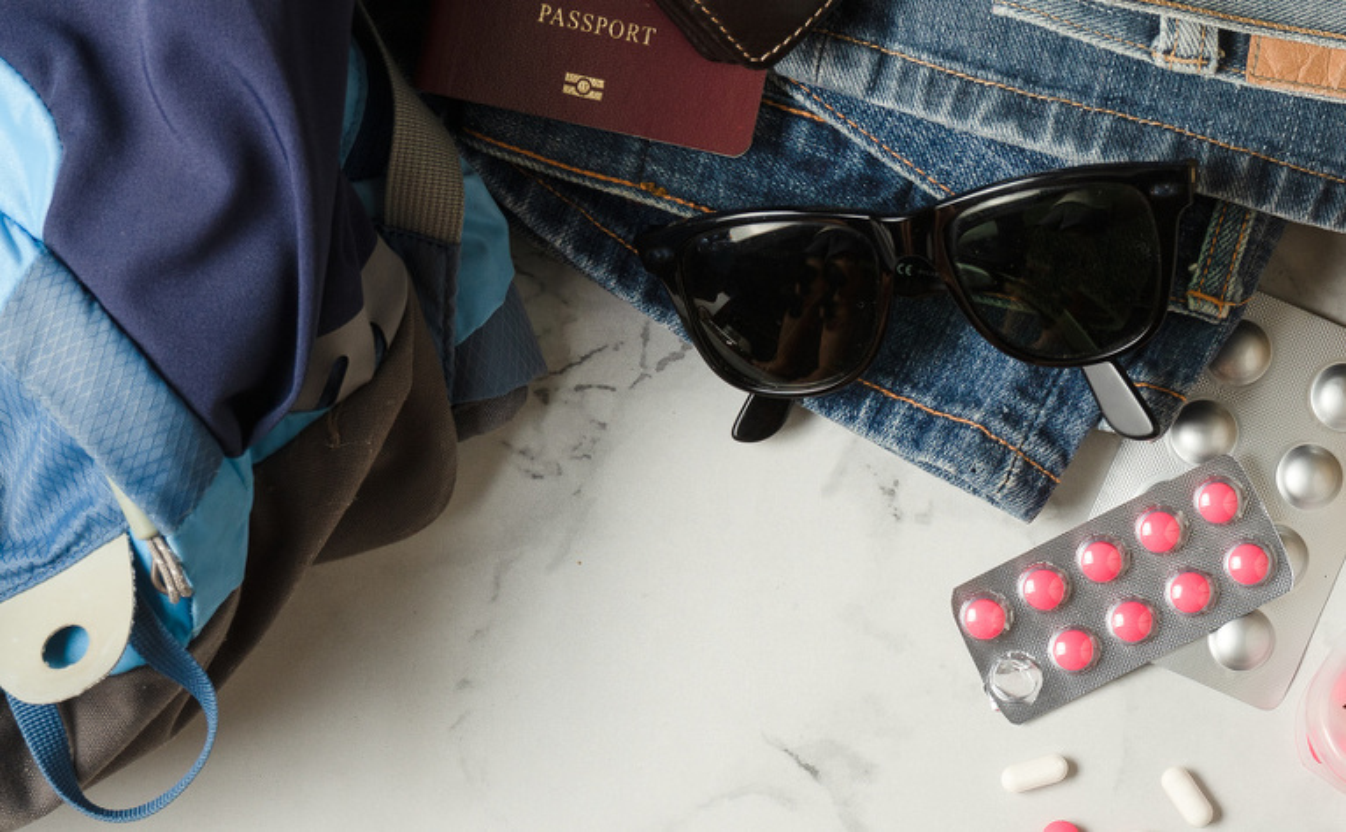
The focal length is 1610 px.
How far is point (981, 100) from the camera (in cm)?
38.7
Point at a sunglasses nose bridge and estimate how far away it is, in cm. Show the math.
Location: (911, 255)
Edge pixels: (902, 216), (922, 295)
Apparent size = √((922 - 902)² + (295 - 216)²) = 81 px
Physical size ≈ 2.1 cm
Depth = focal length × physical size / apparent size = 1610 × 2.1 / 81 = 41.7 cm
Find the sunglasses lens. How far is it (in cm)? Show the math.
Location: (1062, 269)
Edge pixels: (953, 260), (1162, 276)
Apparent size = √((1162 - 953)² + (276 - 260)²) = 210 px
Physical size ≈ 5.2 cm
Depth = focal length × physical size / apparent size = 1610 × 5.2 / 210 = 39.9 cm
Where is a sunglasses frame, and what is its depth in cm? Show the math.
Location: (930, 250)
Edge pixels: (673, 297), (1178, 218)
Apparent size = √((1178 - 673)² + (297 - 218)²) = 511 px
Physical size ≈ 12.8 cm
Depth = focal length × physical size / apparent size = 1610 × 12.8 / 511 = 40.3 cm
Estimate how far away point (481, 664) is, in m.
0.443
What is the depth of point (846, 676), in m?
0.441
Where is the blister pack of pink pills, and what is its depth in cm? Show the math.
Location: (1120, 590)
Edge pixels: (976, 664), (1267, 516)
Apparent size = √((1267 - 976)² + (664 - 516)²) = 326 px
Physical size ≈ 8.8 cm
Depth = focal length × physical size / apparent size = 1610 × 8.8 / 326 = 43.5 cm
